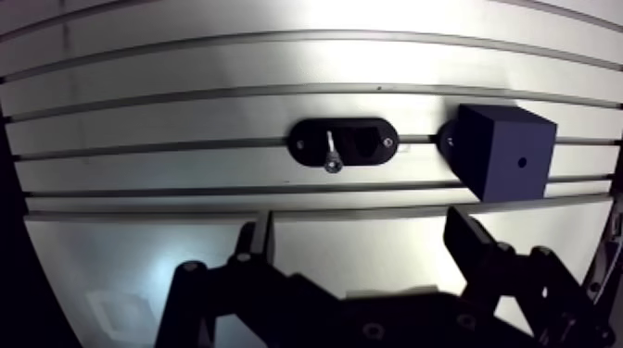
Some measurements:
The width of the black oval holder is 44 mm.
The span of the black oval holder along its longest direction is 106 mm.
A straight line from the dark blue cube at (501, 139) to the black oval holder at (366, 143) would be 122 mm long.
